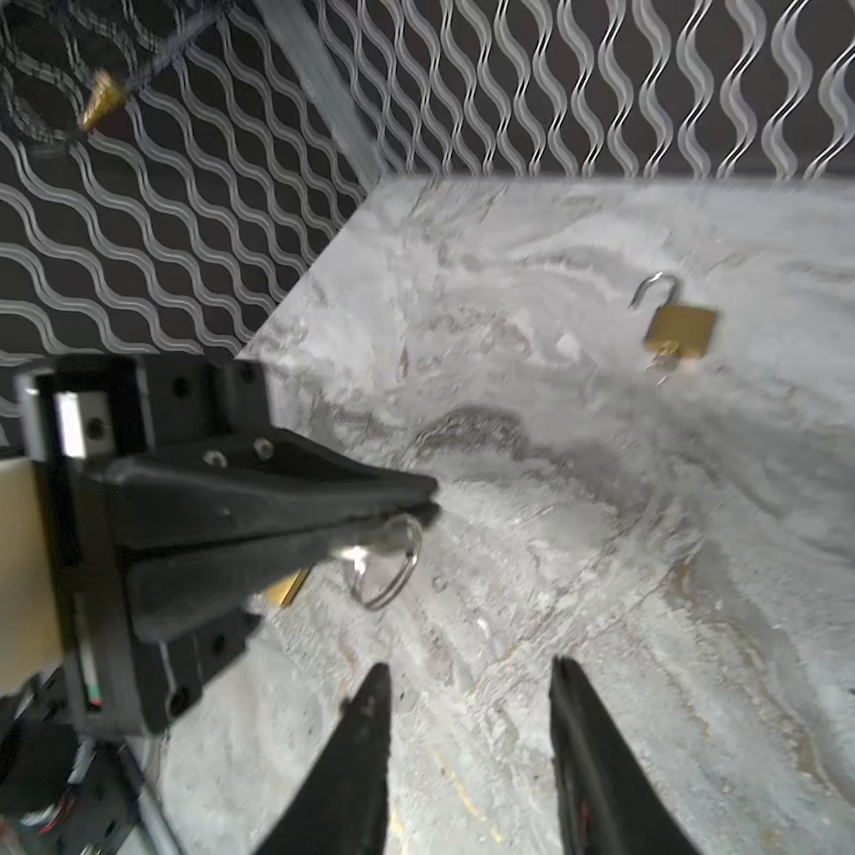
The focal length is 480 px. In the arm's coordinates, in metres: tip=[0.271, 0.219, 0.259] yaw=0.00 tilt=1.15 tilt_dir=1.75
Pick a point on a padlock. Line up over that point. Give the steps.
Padlock: pixel (684, 325)
Where the gripper would land: (626, 763)
Error right in the picture ≈ 0.108 m
Error up in the picture ≈ 0.282 m
Picture right, in the arm's axes = (cos(yaw), sin(yaw)) = (cos(0.00), sin(0.00)) = (1.000, 0.000)
Picture up, in the arm's axes = (-sin(yaw), cos(yaw)) = (0.000, 1.000)
Move = error right × picture right + error up × picture up = 0.108 × (1.000, 0.000) + 0.282 × (0.000, 1.000) = (0.108, 0.282) m
Goal = tip + move = (0.271, 0.219) + (0.108, 0.282) = (0.379, 0.501) m
Length of the move = √(0.108² + 0.282²) = 0.302 m
Lined up before moving (within 0.02 m)? 0.302 ≥ 0.02, so no
